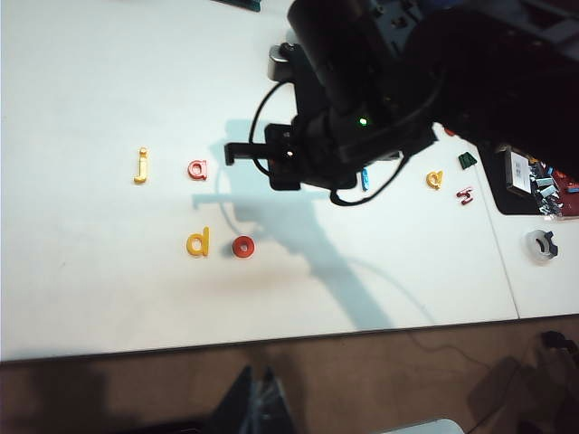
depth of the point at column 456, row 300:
0.555 m
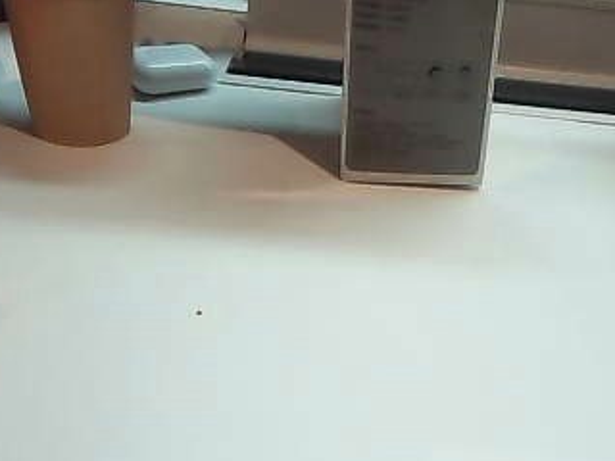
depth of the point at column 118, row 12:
0.470 m
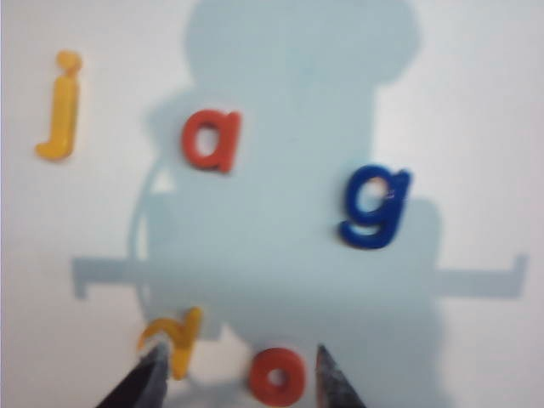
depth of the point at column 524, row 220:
0.151 m
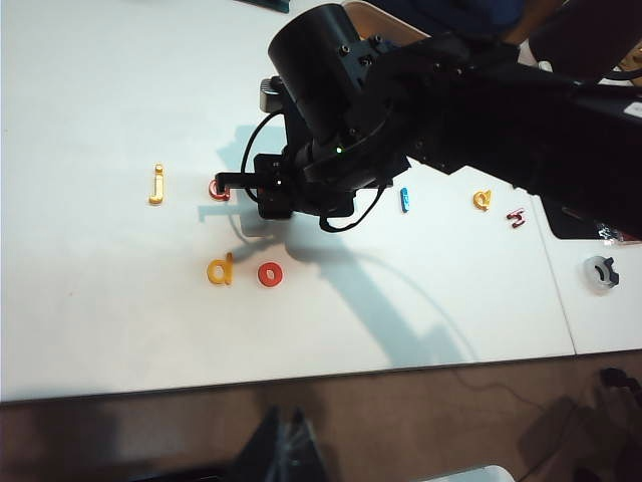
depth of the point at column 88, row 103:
0.458 m
